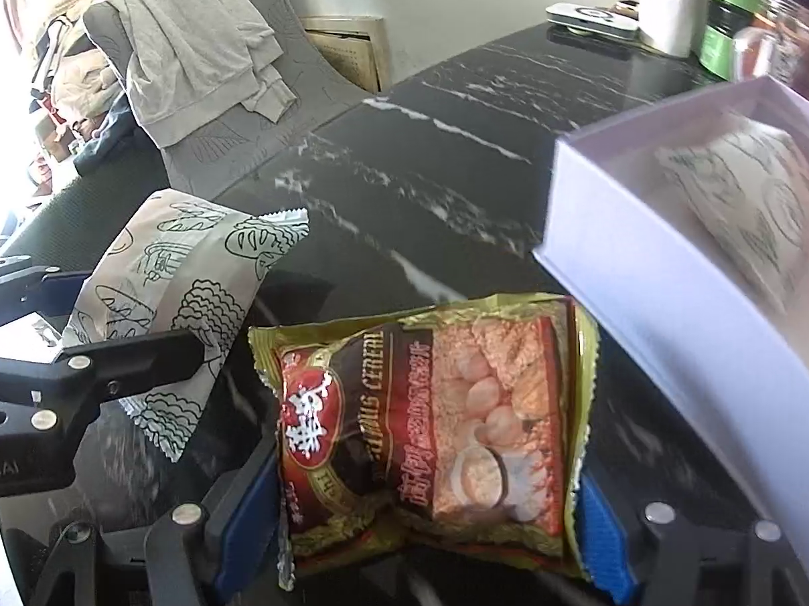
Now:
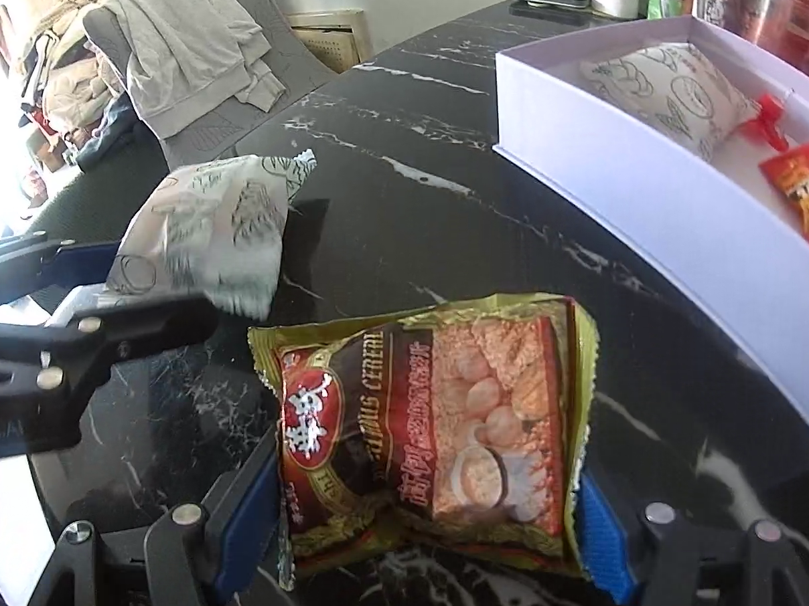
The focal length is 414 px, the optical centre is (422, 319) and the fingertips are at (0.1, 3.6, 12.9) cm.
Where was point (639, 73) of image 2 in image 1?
[727, 170]
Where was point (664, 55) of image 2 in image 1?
[757, 148]
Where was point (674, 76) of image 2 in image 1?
[767, 179]
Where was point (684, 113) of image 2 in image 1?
[774, 235]
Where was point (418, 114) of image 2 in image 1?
[440, 186]
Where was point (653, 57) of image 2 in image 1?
[745, 149]
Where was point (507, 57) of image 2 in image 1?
[569, 147]
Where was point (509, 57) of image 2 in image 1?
[571, 148]
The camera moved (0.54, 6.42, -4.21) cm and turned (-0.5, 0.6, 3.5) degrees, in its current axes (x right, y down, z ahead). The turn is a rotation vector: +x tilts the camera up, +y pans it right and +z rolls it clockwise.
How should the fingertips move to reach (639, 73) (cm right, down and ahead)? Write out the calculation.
In image 1: (727, 170)
Lens distortion: too large to triangulate
Depth by eye ~ 17.8 cm
Right of the camera ~ 12.2 cm
Down from the camera ~ -13.8 cm
Offset = (right, down, depth) - fingertips = (12.2, -13.8, 17.8) - (0.1, 3.6, 12.9) = (12.1, -17.4, 4.9) cm
Between the fingers? no
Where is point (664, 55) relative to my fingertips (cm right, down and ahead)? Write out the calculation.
In image 1: (757, 148)
Lens distortion: too large to triangulate
Depth by eye ~ 17.1 cm
Right of the camera ~ 14.0 cm
Down from the camera ~ -15.2 cm
Offset = (right, down, depth) - fingertips = (14.0, -15.2, 17.1) - (0.1, 3.6, 12.9) = (13.9, -18.8, 4.2) cm
Between the fingers? no
